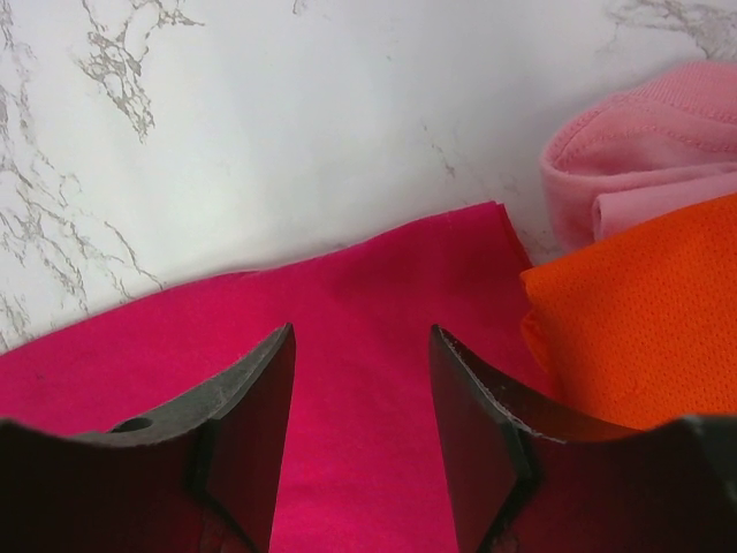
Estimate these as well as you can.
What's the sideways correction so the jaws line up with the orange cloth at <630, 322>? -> 2.5 in right, more or less.
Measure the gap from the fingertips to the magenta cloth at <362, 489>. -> The magenta cloth at <362, 489> is 3.2 in away.
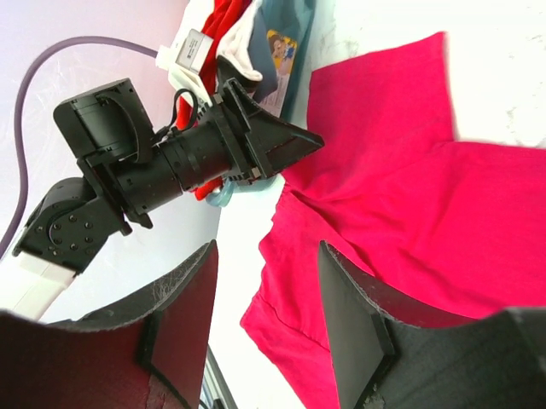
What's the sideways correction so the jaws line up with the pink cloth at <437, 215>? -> 5.2 in right, more or less.
